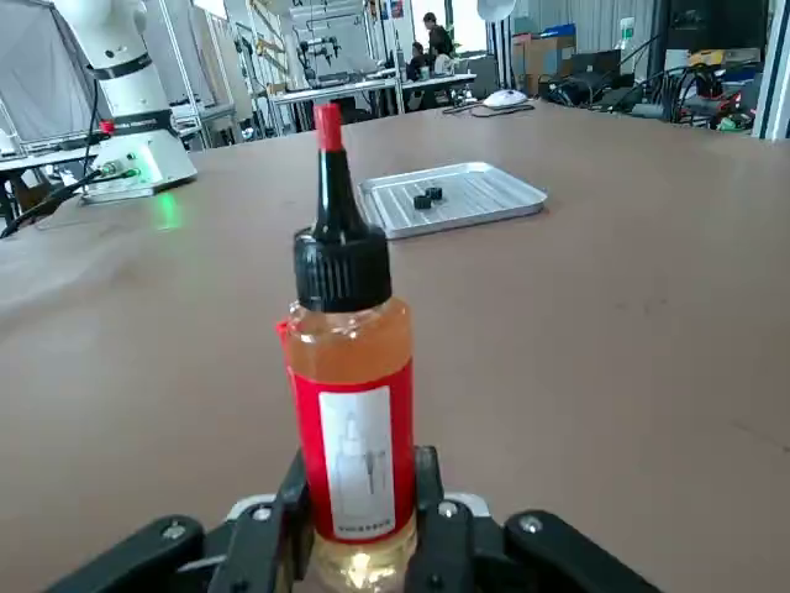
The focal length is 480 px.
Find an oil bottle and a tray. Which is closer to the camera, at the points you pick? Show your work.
Oil bottle: pixel (347, 330), depth ≈ 10.5 cm
Tray: pixel (482, 194), depth ≈ 60.4 cm
Depths: 10.5 < 60.4
Closer to the camera: oil bottle
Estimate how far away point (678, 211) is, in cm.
46.4
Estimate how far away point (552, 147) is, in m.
0.82
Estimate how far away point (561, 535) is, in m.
0.10
